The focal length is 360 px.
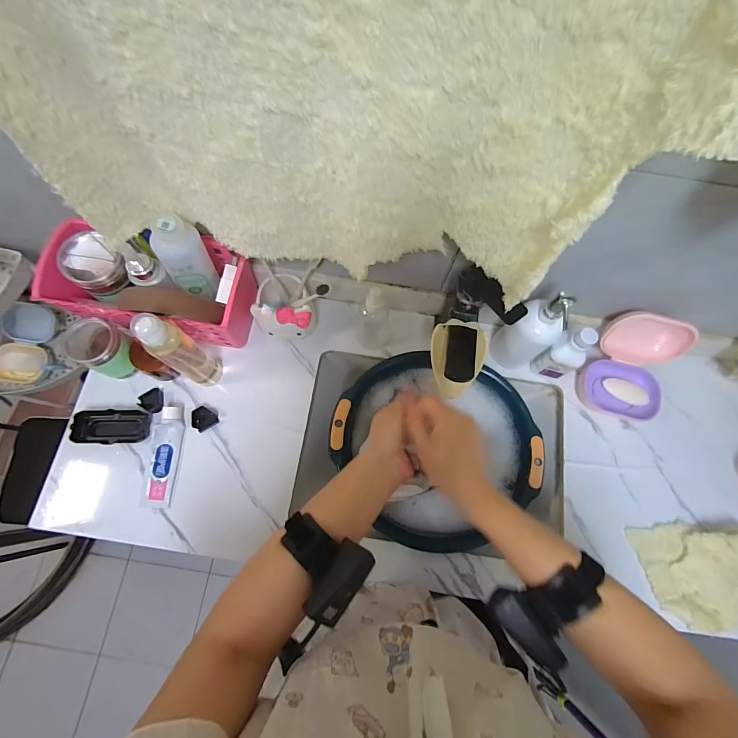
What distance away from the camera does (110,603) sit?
4.305 feet

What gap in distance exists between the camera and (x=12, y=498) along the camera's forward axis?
96.3 centimetres

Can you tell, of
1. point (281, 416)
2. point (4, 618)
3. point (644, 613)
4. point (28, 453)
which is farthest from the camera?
point (4, 618)

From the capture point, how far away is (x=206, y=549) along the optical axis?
20.91 inches

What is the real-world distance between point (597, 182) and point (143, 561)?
1.76 m

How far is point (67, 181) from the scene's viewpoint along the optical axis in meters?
0.39

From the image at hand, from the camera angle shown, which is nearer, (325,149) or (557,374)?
(325,149)

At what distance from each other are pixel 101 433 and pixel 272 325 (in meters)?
0.34

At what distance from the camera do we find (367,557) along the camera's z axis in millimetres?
317

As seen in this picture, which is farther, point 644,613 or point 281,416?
point 281,416

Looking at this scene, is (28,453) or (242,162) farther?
(28,453)

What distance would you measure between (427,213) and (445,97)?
11.8cm

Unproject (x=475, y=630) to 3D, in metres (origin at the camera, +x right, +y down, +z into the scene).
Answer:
(0.134, 0.331, 0.440)

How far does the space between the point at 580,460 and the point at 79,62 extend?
2.575ft

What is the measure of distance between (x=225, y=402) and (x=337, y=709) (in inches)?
18.27

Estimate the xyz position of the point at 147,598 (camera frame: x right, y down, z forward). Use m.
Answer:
(-0.872, 0.906, 1.380)

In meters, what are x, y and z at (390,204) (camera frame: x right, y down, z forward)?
(0.022, -0.165, 0.363)

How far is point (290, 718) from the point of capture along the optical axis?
23.2 centimetres

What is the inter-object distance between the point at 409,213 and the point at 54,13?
0.31m

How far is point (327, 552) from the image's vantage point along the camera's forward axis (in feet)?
1.07

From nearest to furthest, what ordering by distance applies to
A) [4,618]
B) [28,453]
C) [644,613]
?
[644,613] → [28,453] → [4,618]

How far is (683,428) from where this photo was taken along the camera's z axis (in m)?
0.61

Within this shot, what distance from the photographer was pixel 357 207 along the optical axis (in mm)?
378
